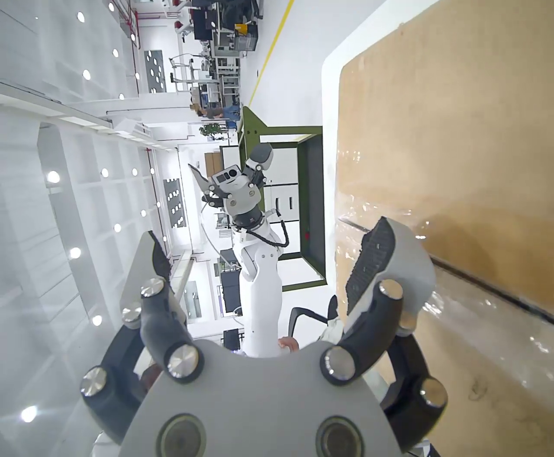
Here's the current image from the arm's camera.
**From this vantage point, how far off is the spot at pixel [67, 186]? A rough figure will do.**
151 inches

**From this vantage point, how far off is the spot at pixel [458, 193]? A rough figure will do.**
3 inches

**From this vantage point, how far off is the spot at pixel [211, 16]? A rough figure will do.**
108 inches

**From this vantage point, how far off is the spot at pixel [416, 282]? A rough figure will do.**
3 inches

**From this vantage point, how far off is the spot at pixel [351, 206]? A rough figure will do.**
6 inches

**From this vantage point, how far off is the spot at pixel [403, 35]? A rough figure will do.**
4 inches

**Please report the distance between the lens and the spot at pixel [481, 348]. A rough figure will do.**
3 inches

